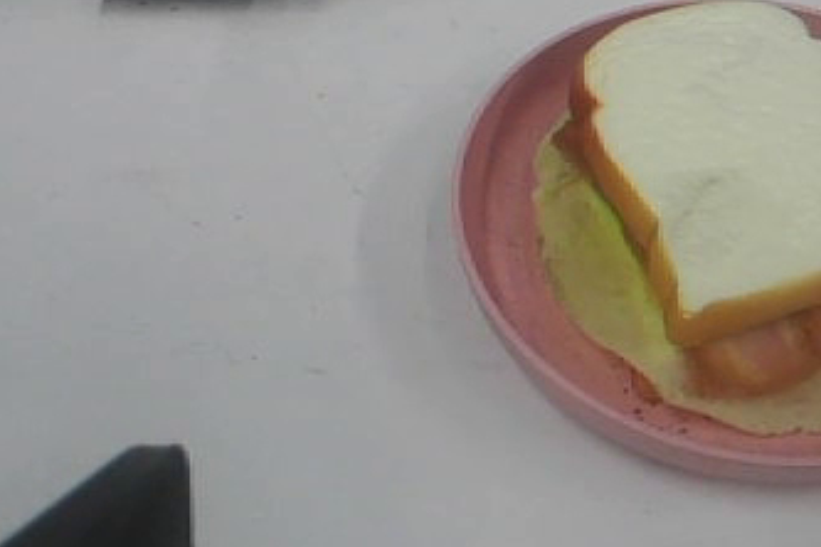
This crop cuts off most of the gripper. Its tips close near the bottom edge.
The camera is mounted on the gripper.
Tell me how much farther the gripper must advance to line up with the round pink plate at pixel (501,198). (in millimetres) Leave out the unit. 328
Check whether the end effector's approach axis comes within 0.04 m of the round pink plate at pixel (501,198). No.
